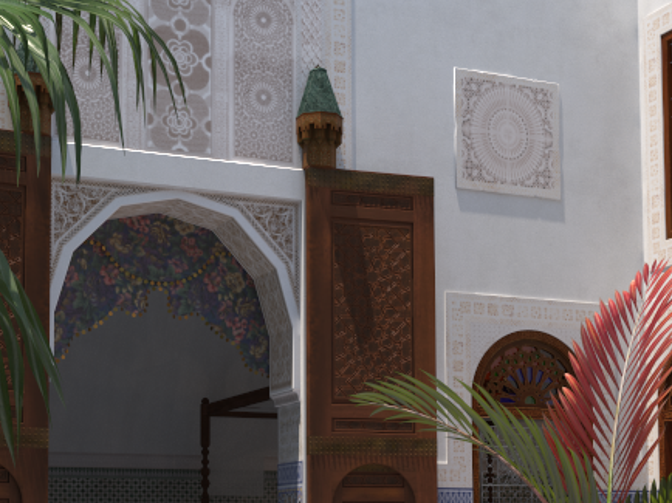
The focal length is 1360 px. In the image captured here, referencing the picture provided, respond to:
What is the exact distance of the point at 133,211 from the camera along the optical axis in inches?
223

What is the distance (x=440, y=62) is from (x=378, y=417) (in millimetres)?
1658

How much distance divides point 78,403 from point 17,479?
3066mm

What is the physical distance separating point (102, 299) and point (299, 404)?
3.04 feet

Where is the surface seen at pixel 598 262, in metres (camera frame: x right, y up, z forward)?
(1.22, -0.06, 6.40)

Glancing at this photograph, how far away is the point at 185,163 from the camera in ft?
18.4

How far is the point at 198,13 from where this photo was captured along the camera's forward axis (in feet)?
18.9

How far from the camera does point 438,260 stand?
6.04m

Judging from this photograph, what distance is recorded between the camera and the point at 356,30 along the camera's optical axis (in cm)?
609

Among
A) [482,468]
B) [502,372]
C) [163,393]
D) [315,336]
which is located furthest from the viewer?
[482,468]

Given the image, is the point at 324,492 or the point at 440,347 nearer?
the point at 324,492

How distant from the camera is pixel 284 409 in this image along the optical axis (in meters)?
5.79

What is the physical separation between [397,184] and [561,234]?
0.92 m

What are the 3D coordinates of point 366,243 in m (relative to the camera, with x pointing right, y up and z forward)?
(0.13, 0.03, 5.80)

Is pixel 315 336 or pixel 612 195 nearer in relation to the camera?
pixel 315 336

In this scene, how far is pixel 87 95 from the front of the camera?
5.50m

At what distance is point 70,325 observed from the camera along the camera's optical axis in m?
5.57

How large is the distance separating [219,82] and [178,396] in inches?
120

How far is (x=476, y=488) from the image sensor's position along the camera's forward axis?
590 centimetres

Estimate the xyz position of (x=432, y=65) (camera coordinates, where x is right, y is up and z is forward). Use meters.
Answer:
(0.43, 0.81, 6.22)

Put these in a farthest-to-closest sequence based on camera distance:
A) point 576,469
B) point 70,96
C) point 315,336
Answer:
point 315,336
point 576,469
point 70,96

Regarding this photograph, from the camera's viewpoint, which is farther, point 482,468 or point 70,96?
point 482,468

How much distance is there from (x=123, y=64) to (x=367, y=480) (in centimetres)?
196
